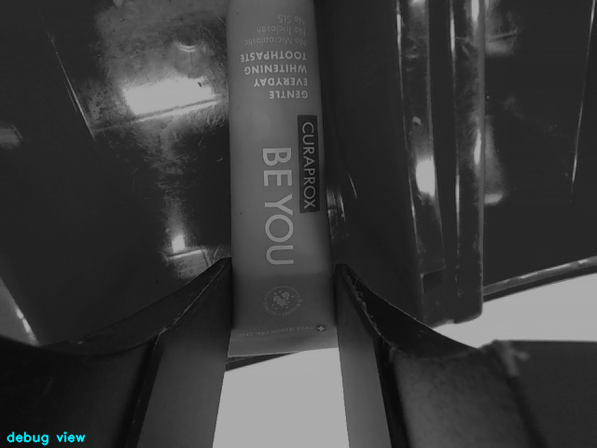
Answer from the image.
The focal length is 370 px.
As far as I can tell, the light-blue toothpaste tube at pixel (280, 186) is 0.123 m from the camera.
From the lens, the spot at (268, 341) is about 0.130 m away.
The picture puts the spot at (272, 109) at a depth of 0.120 m.
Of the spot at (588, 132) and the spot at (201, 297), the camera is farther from the spot at (588, 132).
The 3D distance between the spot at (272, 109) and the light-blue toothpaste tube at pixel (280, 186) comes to 0.025 m.
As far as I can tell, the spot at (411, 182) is 0.095 m from the camera.
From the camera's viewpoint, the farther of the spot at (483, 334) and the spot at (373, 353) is the spot at (483, 334).
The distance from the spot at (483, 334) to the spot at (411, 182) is 0.173 m.
